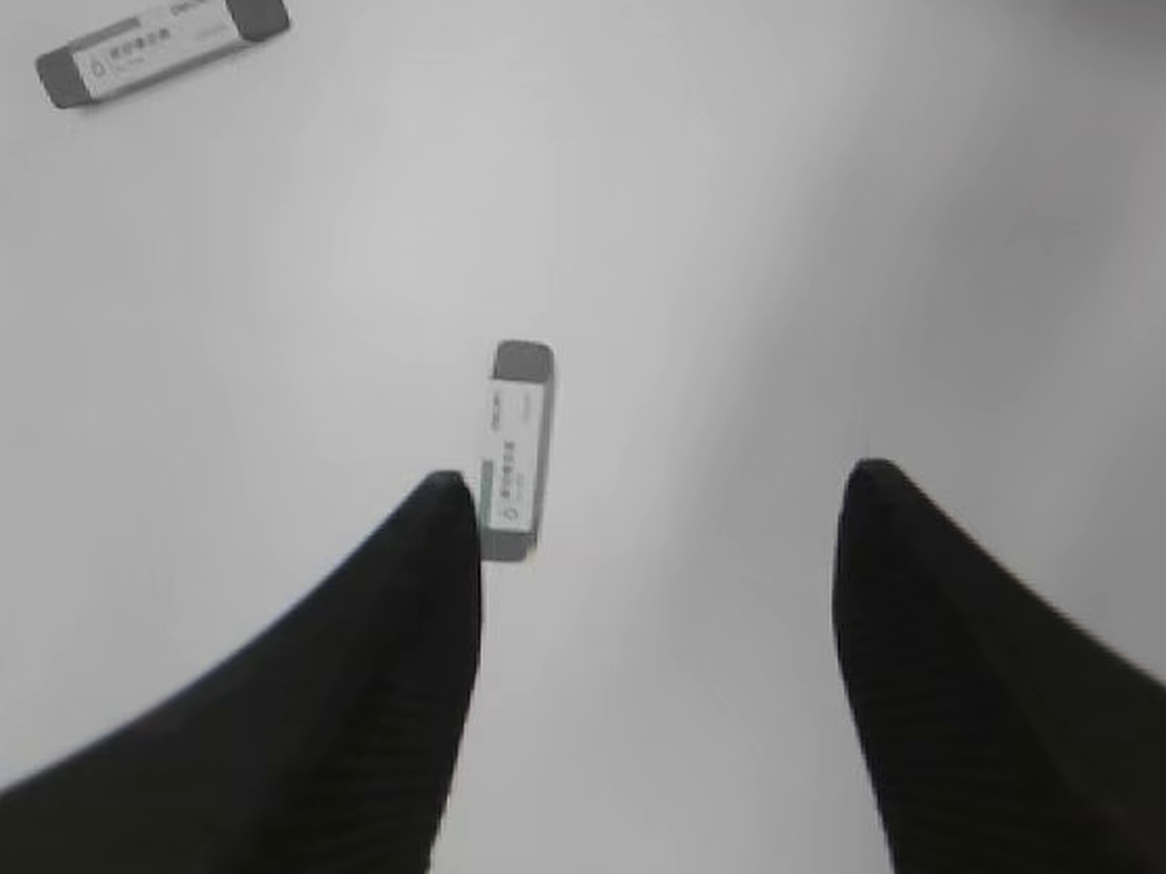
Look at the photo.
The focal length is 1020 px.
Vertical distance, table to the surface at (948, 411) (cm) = 0.0
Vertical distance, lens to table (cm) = 28.5
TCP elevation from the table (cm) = 17.1
